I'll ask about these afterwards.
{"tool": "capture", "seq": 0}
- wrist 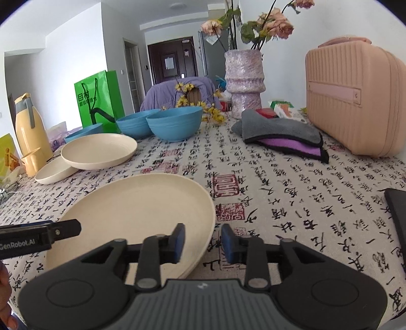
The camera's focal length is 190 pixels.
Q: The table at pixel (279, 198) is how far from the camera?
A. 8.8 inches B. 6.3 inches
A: A. 8.8 inches
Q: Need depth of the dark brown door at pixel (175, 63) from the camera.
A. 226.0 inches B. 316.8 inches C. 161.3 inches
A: C. 161.3 inches
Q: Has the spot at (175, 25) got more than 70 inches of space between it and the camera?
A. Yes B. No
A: A. Yes
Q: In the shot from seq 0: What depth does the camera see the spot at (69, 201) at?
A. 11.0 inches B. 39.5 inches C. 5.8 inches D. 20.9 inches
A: A. 11.0 inches
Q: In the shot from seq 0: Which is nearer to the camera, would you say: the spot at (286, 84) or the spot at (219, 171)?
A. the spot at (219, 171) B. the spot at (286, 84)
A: A. the spot at (219, 171)
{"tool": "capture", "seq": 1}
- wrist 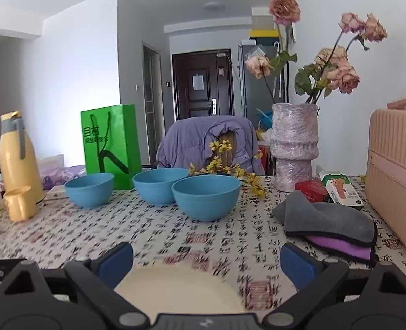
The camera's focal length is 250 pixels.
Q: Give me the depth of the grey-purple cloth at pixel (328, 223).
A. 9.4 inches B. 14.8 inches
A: B. 14.8 inches
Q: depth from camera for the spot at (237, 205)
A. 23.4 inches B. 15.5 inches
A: A. 23.4 inches
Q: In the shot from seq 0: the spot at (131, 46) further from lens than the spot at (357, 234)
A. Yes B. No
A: A. Yes
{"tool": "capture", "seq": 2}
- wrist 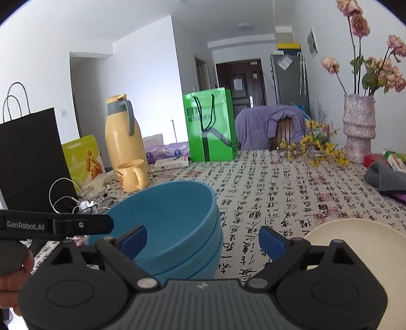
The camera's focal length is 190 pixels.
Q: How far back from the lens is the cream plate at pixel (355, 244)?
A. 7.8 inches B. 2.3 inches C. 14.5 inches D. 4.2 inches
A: A. 7.8 inches
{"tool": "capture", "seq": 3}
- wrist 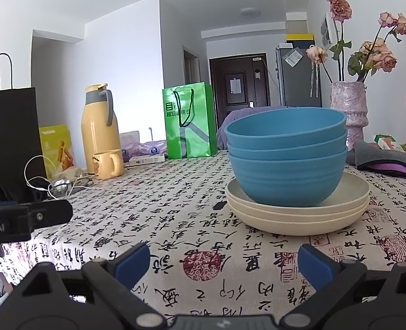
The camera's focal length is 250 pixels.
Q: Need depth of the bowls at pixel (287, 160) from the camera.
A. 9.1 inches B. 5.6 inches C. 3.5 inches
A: A. 9.1 inches
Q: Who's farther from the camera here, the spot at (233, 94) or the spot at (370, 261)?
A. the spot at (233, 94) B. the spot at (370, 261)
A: A. the spot at (233, 94)
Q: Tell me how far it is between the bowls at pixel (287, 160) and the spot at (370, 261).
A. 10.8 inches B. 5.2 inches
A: B. 5.2 inches
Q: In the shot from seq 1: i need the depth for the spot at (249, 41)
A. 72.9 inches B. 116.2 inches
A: B. 116.2 inches
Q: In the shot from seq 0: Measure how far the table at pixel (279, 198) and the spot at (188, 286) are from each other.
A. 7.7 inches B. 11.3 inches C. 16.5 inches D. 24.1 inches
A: A. 7.7 inches
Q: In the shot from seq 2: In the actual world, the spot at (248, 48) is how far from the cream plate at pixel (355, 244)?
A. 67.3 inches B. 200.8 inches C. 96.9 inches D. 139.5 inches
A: B. 200.8 inches
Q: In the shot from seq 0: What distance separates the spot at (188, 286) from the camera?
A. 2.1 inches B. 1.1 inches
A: A. 2.1 inches
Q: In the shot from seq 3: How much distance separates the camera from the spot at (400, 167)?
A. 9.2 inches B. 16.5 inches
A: B. 16.5 inches
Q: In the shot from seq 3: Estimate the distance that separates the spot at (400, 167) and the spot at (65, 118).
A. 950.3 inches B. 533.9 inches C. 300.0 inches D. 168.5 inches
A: D. 168.5 inches
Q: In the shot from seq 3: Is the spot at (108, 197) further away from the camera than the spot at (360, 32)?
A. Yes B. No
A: B. No
